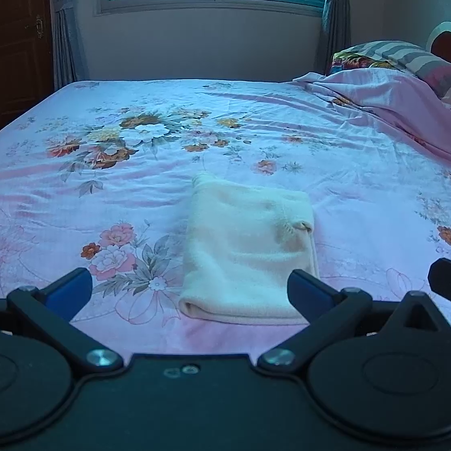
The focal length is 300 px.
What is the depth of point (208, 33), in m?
1.863
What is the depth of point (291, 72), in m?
1.936
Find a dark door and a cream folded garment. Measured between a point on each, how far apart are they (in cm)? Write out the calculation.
Dark door: at (13, 27), depth ≈ 184.3 cm
Cream folded garment: at (249, 249), depth ≈ 41.0 cm
Offset across the image ≈ 214.4 cm
Depth offset = 184.3 − 41.0 = 143.3 cm
Straight-line distance = √(offset across the image² + depth offset²) = √(214.4² + 143.3²) = 257.9 cm
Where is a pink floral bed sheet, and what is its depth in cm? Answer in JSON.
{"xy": [117, 184], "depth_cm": 59.4}
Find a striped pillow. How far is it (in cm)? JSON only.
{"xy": [432, 67], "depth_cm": 76.3}
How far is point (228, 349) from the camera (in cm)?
30.0
